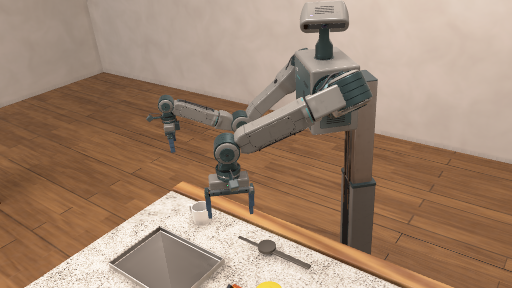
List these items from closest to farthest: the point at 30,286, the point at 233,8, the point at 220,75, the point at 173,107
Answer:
the point at 30,286 < the point at 173,107 < the point at 233,8 < the point at 220,75

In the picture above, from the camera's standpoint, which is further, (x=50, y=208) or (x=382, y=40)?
(x=382, y=40)

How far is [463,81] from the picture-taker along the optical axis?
3638mm

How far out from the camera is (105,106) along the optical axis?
5554 mm

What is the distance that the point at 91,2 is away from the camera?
6.35 meters

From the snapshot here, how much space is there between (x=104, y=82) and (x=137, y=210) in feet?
11.71

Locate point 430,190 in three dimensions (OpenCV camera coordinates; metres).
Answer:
(1.389, 0.370, 3.419)

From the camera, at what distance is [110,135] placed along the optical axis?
475.7cm

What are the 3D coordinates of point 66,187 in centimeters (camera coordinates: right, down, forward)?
(-169.7, 39.0, 384.6)

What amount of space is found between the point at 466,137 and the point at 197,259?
10.080ft

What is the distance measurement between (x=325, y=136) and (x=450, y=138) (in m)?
1.16

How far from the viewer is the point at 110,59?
666.2 cm

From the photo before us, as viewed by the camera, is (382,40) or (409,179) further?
(382,40)

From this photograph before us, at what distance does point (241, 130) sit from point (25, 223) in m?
2.96

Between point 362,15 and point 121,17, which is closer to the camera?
point 362,15

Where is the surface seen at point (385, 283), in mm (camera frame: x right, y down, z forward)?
(440, 474, 1460)

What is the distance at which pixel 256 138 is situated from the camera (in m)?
1.13

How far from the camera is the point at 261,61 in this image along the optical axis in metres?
4.87

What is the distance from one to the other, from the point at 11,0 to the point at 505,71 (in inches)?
226.43

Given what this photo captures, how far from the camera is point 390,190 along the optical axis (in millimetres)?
3457

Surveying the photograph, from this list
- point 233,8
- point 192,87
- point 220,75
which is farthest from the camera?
point 192,87

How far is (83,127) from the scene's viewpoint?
16.419 ft

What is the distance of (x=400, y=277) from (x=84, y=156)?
3665 mm
